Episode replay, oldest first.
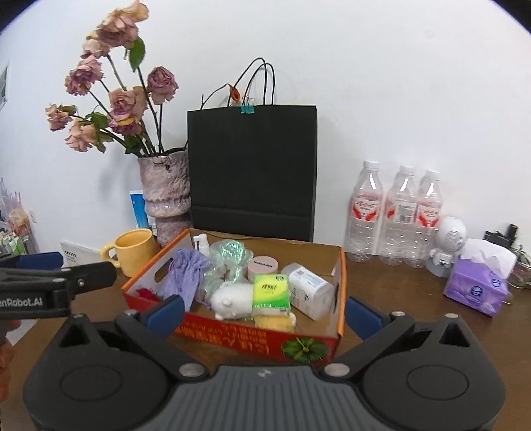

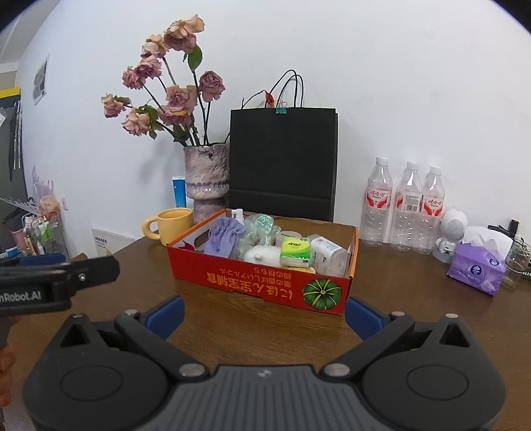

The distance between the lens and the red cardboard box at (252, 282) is 15 in.
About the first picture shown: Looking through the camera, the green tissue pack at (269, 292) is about 13 in away.
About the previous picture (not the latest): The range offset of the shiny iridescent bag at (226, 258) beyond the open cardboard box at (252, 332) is 5 in.
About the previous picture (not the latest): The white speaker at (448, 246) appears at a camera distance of 17 in.
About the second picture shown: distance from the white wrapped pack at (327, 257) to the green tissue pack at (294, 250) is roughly 3 in
